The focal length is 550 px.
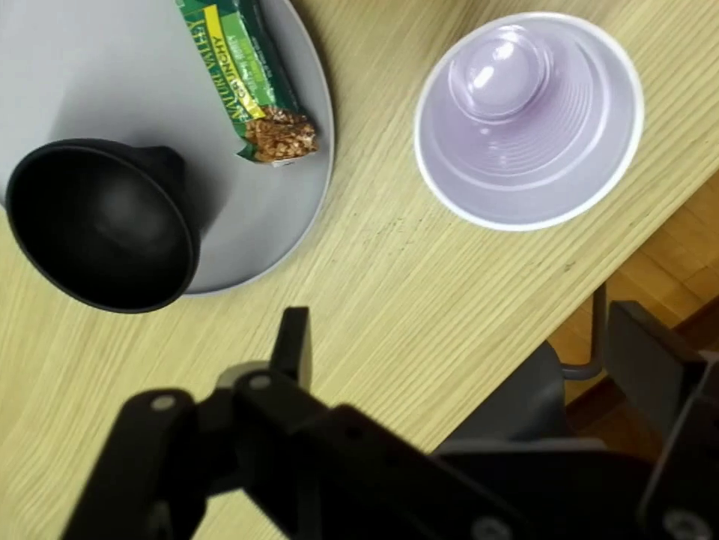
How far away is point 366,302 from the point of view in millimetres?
426

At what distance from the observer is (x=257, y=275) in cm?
40.4

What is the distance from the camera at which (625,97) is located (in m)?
0.227

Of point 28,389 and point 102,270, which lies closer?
point 102,270

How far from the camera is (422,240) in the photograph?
1.289 feet

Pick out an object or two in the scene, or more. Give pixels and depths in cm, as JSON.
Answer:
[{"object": "bowl", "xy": [104, 225], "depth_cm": 38.8}, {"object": "green-wrapped granola bar", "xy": [246, 75], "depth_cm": 31.8}]

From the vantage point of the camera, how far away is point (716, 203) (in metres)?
1.085

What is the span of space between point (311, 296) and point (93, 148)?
18.8 centimetres

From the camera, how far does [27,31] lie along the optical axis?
1.130ft

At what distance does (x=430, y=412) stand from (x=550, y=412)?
397mm

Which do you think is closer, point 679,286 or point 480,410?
point 480,410

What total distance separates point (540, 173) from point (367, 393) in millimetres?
265

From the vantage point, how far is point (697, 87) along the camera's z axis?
12.59 inches

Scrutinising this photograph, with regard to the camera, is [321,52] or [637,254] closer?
[321,52]

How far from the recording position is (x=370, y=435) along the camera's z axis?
0.296 ft

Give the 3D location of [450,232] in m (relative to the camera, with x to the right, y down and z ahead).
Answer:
(0.064, -0.026, 0.388)

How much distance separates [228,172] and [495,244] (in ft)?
0.637

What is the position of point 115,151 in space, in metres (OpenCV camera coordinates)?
(-0.140, -0.068, 0.313)
